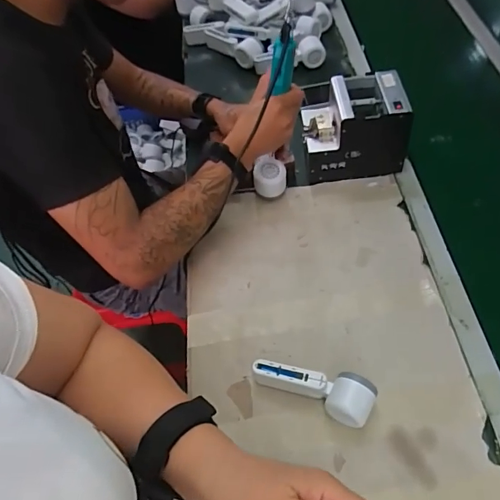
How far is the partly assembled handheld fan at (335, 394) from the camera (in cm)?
60.3
